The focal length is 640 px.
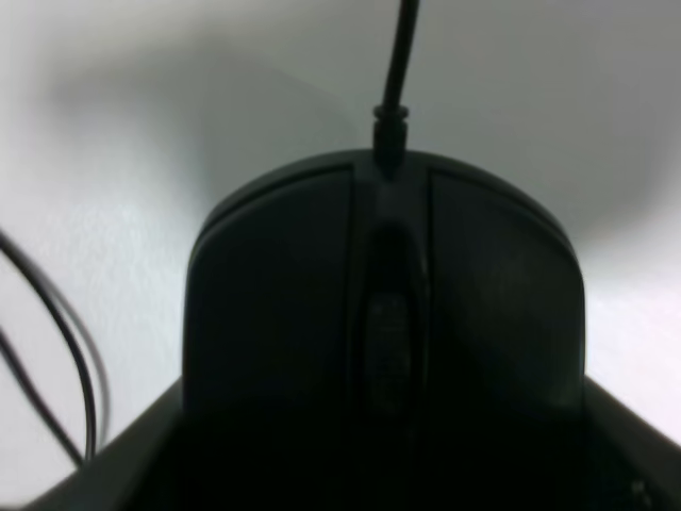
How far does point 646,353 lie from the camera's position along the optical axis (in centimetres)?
16.3

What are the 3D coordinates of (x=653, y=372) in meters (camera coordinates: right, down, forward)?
(0.078, 0.029, 0.165)

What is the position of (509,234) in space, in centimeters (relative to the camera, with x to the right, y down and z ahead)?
(2.1, -0.3, 8.5)

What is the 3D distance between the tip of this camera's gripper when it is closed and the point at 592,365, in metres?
0.072

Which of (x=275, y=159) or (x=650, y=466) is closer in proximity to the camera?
(x=650, y=466)

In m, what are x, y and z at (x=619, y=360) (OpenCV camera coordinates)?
(0.069, 0.026, 0.164)

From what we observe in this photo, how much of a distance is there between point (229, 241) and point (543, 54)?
82 mm

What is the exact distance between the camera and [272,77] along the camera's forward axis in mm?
135

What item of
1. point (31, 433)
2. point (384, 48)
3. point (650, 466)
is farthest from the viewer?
point (31, 433)

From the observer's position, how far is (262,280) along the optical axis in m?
0.084

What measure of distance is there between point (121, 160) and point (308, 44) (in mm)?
49

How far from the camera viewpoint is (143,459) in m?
0.077

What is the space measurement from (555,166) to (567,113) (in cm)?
1.2

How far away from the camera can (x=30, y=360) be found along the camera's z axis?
0.167m

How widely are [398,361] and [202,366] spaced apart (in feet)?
0.085

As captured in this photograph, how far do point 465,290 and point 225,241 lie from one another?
0.032m

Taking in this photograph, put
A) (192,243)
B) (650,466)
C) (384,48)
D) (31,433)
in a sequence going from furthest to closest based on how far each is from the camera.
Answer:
(31,433)
(192,243)
(384,48)
(650,466)

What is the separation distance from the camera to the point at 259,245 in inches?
3.33

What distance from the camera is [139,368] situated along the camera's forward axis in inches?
6.59

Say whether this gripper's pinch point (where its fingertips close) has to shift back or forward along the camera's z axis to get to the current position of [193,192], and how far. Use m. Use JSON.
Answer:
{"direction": "forward", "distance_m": 0.023}

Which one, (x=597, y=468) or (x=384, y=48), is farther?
(x=384, y=48)

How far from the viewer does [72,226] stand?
15.1cm

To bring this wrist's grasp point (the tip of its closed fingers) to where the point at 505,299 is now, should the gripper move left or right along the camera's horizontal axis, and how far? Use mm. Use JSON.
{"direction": "right", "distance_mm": 17}

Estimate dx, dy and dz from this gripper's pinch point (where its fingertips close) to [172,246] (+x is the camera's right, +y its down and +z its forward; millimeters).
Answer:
(-44, -33, 29)

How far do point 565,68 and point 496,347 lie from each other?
0.075 meters

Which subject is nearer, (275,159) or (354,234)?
(354,234)

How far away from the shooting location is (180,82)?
0.136m
